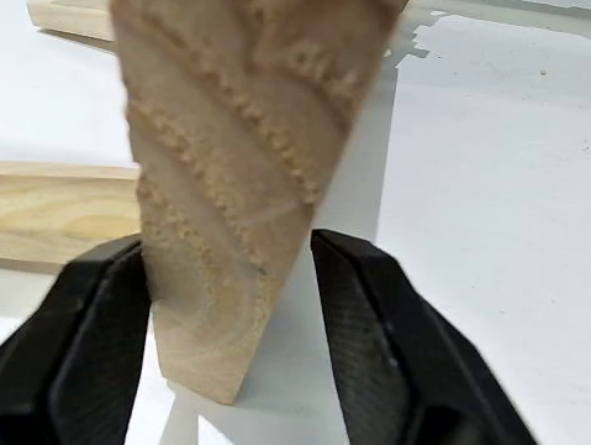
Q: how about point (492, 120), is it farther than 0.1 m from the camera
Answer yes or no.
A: Yes.
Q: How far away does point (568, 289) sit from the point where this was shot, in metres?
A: Point (568, 289) sits 0.163 m from the camera.
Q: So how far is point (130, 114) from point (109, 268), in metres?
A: The direct distance between point (130, 114) and point (109, 268) works out to 0.029 m.
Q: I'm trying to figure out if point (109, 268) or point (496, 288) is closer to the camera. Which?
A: For point (109, 268) versus point (496, 288), closer to the camera is point (109, 268).
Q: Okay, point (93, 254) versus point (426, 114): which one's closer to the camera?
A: Between point (426, 114) and point (93, 254), the nearer to the camera turns out to be point (93, 254).
